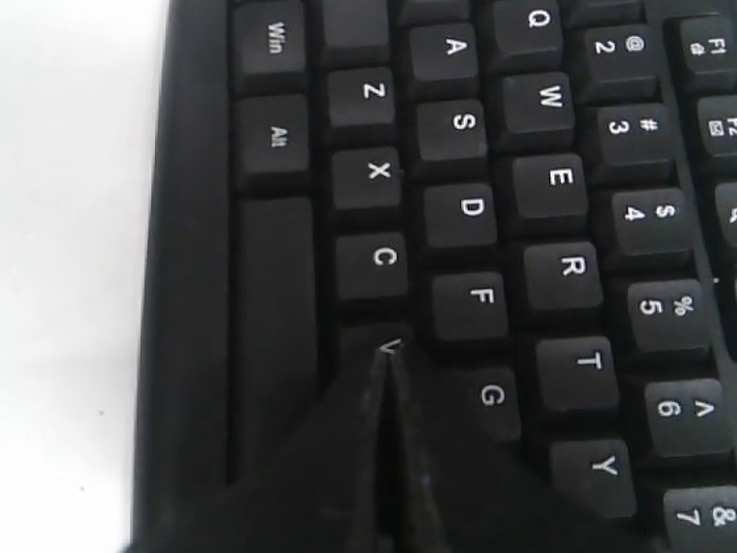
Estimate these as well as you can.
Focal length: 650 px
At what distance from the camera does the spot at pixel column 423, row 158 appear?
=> Approx. 13.6 cm
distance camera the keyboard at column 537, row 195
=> Approx. 13.3 cm
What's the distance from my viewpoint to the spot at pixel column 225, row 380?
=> Approx. 13.3 cm
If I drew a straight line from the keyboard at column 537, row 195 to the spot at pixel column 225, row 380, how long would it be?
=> Approx. 7.4 cm
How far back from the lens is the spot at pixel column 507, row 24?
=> Approx. 14.2 cm
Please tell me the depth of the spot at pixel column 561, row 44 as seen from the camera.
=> Approx. 14.1 cm
